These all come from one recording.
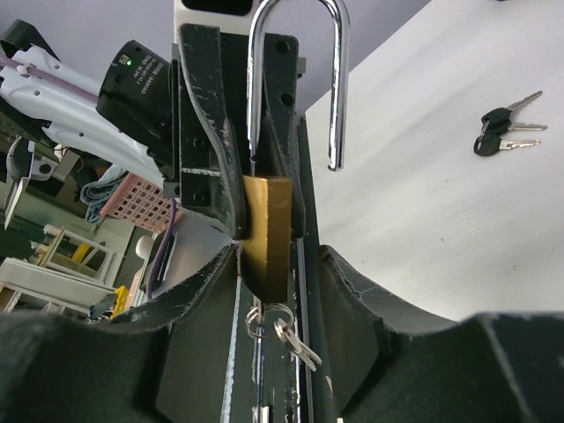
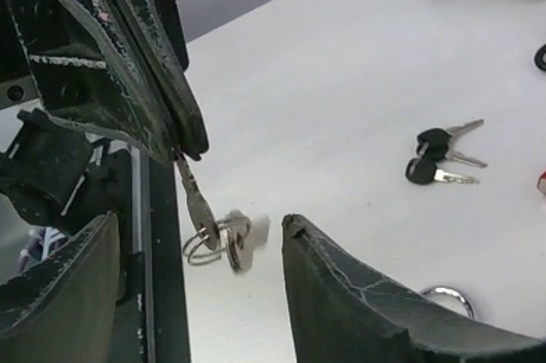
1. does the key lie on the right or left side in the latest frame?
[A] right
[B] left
A
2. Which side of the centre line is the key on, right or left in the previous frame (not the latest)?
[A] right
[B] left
A
